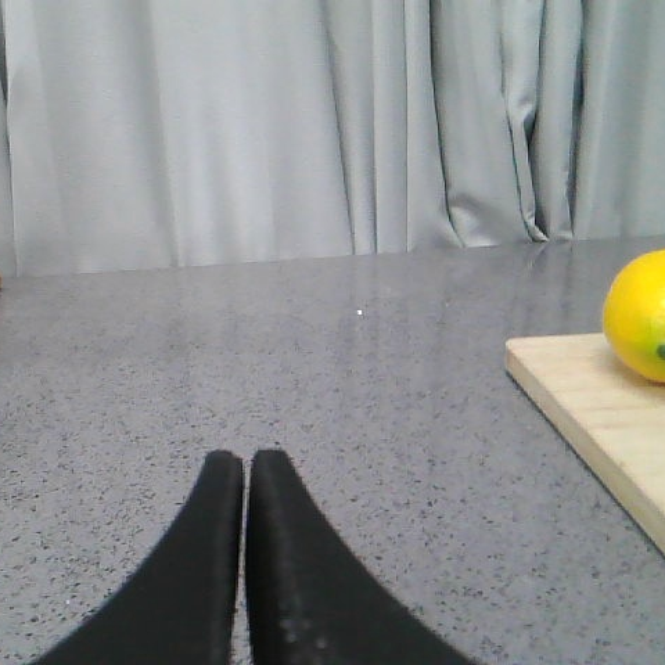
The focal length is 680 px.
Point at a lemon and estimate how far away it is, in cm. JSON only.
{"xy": [651, 313], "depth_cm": 33.0}
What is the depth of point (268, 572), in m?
0.08
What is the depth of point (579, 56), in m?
0.68
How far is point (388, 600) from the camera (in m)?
0.07
